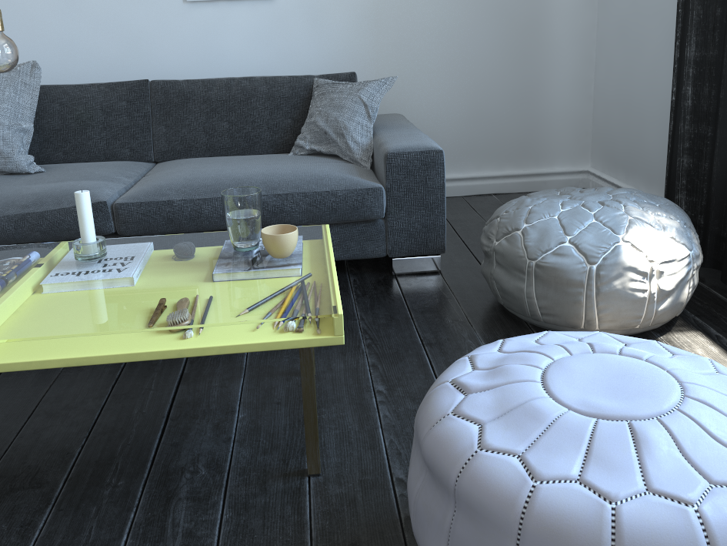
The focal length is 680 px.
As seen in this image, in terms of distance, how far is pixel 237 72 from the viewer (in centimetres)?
335

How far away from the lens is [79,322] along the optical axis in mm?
9957

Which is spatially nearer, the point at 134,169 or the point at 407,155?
the point at 407,155

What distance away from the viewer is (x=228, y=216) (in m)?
1.62

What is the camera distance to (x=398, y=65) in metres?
3.41

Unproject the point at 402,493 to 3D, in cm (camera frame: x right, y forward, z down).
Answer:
(8, 144, 45)

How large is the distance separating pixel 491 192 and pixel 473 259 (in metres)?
1.06

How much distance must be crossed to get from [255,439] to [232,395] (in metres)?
0.22

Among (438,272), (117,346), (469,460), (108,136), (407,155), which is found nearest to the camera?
(469,460)

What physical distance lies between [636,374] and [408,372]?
0.89m

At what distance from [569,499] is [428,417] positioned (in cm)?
27

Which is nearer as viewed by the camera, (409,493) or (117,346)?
(409,493)

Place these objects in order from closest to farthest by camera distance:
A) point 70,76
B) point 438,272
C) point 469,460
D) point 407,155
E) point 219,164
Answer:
point 469,460
point 407,155
point 438,272
point 219,164
point 70,76

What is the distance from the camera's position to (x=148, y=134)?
9.90ft

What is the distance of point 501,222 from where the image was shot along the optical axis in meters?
2.13

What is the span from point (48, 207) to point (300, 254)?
29.2 feet

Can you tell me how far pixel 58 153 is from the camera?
2.97 metres

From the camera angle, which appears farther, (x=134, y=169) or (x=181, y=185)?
(x=134, y=169)

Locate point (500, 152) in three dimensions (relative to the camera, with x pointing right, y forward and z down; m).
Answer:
(0.74, 3.62, -0.65)

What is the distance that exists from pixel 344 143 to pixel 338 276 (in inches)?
22.7

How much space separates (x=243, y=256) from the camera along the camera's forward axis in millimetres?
11054

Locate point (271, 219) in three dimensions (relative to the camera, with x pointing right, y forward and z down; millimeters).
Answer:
(-326, 2406, -192)

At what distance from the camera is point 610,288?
1.90 metres
